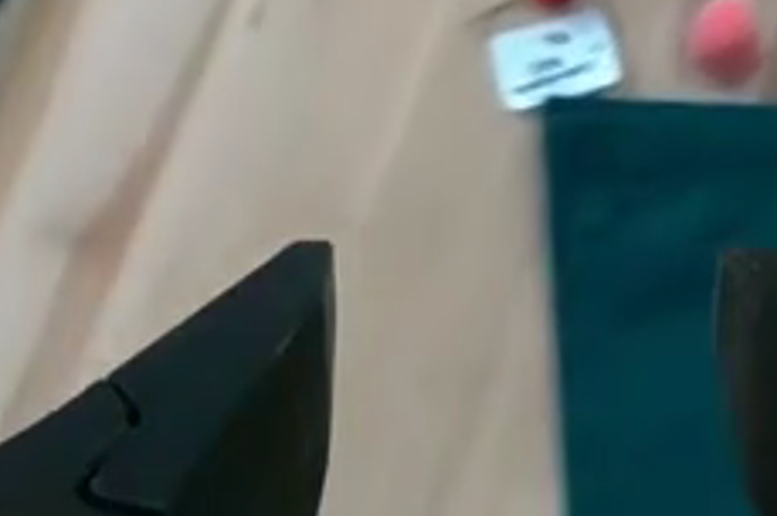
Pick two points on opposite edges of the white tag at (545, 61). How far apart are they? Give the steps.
Actual size ~ 5.2 cm
Opposite edges: (492, 75), (614, 44)
Apparent size = sqrt((614 - 492)**2 + (75 - 44)**2) = 126 px
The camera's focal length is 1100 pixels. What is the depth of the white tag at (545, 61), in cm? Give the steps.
Distance from the camera = focal length * actual size / apparent size = 1100 * 5.2 / 126 = 45.4 cm
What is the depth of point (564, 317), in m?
0.426
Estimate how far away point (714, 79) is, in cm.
46.0
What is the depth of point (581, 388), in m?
0.421
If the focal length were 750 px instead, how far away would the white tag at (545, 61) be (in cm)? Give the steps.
Distance from the camera = focal length * actual size / apparent size = 750 * 5.2 / 126 = 31.0 cm
